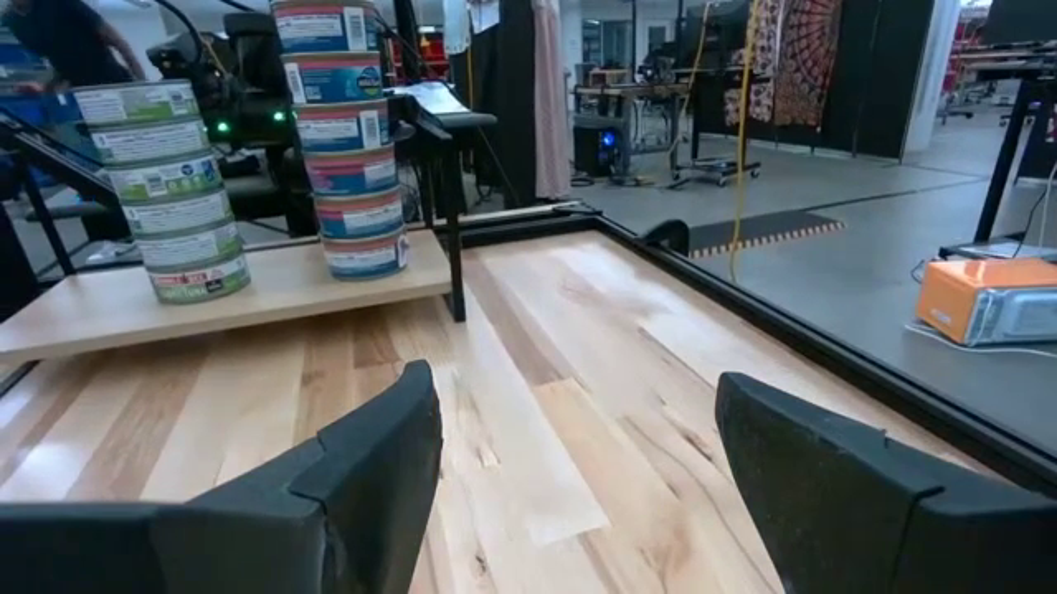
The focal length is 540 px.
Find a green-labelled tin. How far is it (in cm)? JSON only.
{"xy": [170, 179], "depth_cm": 45.5}
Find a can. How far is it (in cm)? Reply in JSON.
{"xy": [327, 76], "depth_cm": 44.8}
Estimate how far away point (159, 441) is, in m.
0.379
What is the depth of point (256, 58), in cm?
56.2
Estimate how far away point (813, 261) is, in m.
3.176
